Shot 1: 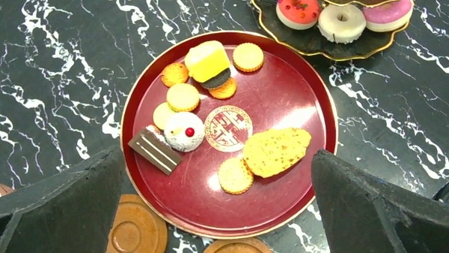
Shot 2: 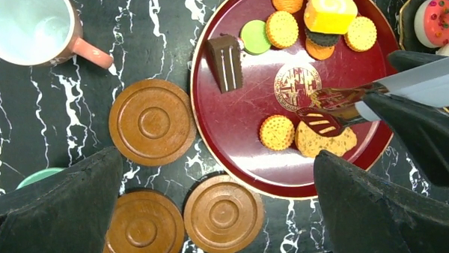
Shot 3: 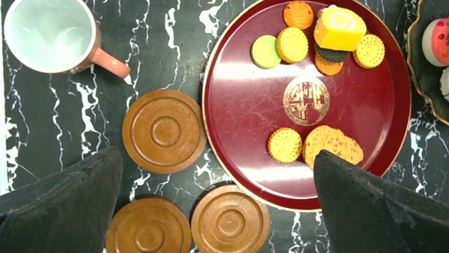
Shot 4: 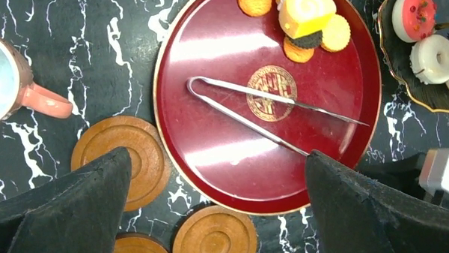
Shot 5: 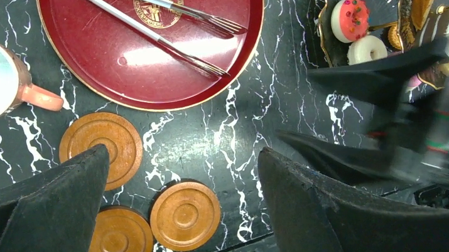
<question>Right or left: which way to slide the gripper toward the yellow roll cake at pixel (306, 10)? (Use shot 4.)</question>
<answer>right</answer>
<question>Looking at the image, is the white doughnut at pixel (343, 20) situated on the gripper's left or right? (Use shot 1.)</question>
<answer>right</answer>
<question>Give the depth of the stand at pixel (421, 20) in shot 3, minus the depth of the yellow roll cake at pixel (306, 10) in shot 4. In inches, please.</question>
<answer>3.4 inches</answer>
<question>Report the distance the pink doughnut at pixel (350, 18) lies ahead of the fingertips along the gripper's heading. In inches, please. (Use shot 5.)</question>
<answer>approximately 11.9 inches</answer>
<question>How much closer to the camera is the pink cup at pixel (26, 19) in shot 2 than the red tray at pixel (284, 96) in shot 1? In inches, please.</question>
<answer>5.5 inches</answer>
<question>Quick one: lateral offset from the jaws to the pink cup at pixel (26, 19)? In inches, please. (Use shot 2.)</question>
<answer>8.2 inches left</answer>
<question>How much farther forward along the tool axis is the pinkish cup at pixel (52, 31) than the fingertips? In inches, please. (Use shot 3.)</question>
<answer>approximately 9.0 inches</answer>
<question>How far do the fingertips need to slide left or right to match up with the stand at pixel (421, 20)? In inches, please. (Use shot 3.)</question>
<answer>11.3 inches right</answer>
